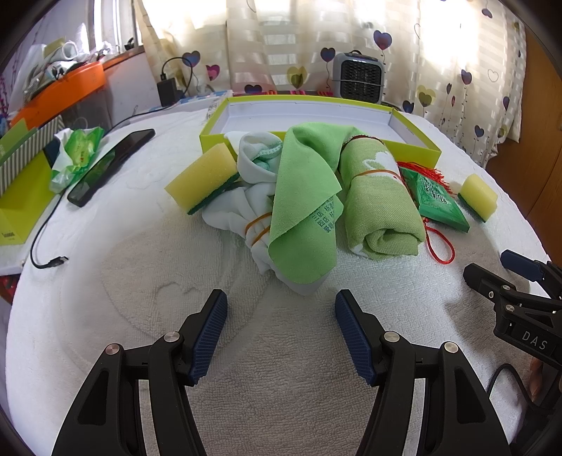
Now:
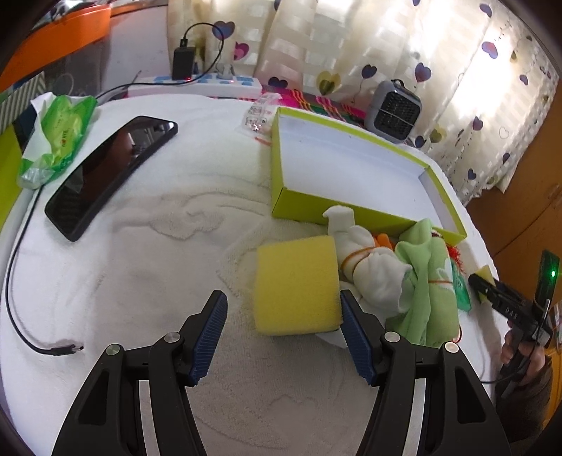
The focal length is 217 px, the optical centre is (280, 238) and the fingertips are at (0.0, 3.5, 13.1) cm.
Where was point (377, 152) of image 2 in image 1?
[330, 110]
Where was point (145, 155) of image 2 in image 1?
[131, 151]
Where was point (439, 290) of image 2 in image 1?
[368, 179]
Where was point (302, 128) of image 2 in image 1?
[251, 109]
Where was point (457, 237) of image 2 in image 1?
[428, 153]
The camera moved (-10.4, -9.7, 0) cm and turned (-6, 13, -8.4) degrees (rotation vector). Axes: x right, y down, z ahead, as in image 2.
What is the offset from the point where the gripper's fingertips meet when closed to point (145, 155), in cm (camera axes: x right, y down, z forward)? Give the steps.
Match in image 1: (131, 151)
Lens distortion: too large to triangulate
Estimated depth ≈ 16.9 cm
Right of the camera ≈ -13.1 cm
Down from the camera ≈ -8.0 cm
Offset = (right, down, depth) - fingertips = (-13.1, -8.0, 16.9) - (0.0, 3.5, 13.1) = (-13.1, -11.5, 3.8) cm
If I closed now, would that point be between the fingertips? no
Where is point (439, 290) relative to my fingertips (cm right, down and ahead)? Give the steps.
Match in image 1: (368, 179)
Lens distortion: too large to triangulate
Estimated depth ≈ 14.9 cm
Right of the camera ≈ 14.0 cm
Down from the camera ≈ 4.6 cm
Offset = (right, down, depth) - fingertips = (14.0, 4.6, 14.9) - (0.0, 3.5, 13.1) = (14.0, 1.1, 1.8) cm
If I closed now, would that point be between the fingertips? no
